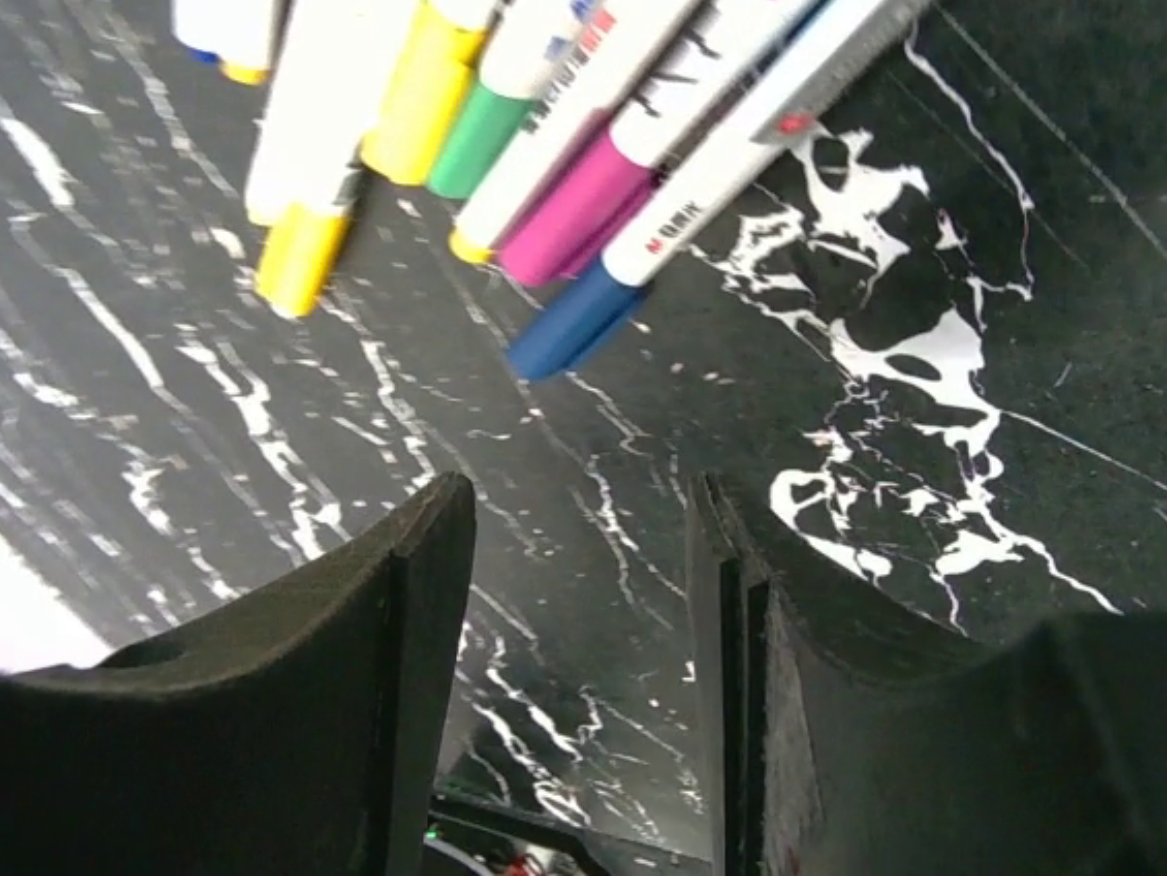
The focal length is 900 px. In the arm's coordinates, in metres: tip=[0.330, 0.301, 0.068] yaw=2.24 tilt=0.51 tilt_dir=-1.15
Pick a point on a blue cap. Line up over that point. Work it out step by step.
Blue cap: at (597, 302)
Spot straight below the gripper: (701, 322)
Error right in the picture ≈ -0.018 m
Error up in the picture ≈ 0.004 m
Picture right, in the arm's axes = (cos(yaw), sin(yaw)) = (cos(2.24), sin(2.24)) = (-0.620, 0.784)
Picture up, in the arm's axes = (-sin(yaw), cos(yaw)) = (-0.784, -0.620)
Move = error right × picture right + error up × picture up = -0.018 × (-0.620, 0.784) + 0.004 × (-0.784, -0.620) = (0.008, -0.017) m
Goal = tip + move = (0.330, 0.301) + (0.008, -0.017) = (0.338, 0.284) m
Length of the move = √(0.008² + (-0.017)²) = 0.019 m
Already lined up (within 0.02 m)? 0.019 < 0.02, so yes
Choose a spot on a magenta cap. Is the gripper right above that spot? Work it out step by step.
Magenta cap: at (573, 220)
Spot straight below the gripper: (701, 322)
Error right in the picture ≈ -0.022 m
Error up in the picture ≈ 0.024 m
Picture right, in the arm's axes = (cos(yaw), sin(yaw)) = (cos(2.24), sin(2.24)) = (-0.620, 0.784)
Picture up, in the arm's axes = (-sin(yaw), cos(yaw)) = (-0.784, -0.620)
Move = error right × picture right + error up × picture up = -0.022 × (-0.620, 0.784) + 0.024 × (-0.784, -0.620) = (-0.005, -0.032) m
Goal = tip + move = (0.330, 0.301) + (-0.005, -0.032) = (0.325, 0.269) m
Length of the move = √((-0.005)² + (-0.032)²) = 0.032 m
Lined up (within 0.02 m)? 0.032 ≥ 0.02, so no
